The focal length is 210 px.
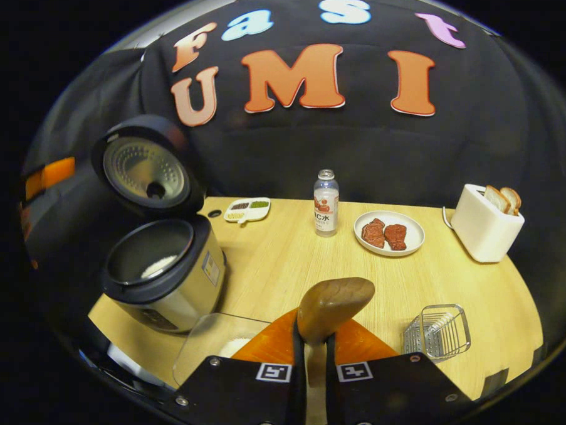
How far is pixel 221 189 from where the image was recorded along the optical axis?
909mm

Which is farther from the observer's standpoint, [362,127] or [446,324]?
[362,127]

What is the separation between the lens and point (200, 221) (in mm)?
372

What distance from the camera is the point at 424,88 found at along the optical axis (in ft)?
1.365

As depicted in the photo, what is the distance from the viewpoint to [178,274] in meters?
0.239

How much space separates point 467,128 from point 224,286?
3.067ft

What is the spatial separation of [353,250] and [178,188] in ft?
1.364

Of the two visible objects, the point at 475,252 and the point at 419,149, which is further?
the point at 419,149

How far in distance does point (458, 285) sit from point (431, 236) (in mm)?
210

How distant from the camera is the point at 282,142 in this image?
70.0cm

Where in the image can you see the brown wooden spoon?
(334, 302)

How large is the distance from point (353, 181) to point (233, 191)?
51.9cm

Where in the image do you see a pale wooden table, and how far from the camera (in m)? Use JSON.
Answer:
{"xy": [284, 260], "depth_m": 0.469}

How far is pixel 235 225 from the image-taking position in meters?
0.670

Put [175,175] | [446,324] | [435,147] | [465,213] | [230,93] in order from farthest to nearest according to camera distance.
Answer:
[230,93]
[435,147]
[465,213]
[175,175]
[446,324]

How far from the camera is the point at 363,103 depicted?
531mm

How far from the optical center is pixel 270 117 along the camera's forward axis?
65.5 cm

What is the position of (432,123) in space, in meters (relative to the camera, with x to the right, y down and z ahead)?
(0.484, -0.352, 0.477)

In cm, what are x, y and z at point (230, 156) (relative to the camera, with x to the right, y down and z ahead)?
(-22.1, -26.5, 79.2)
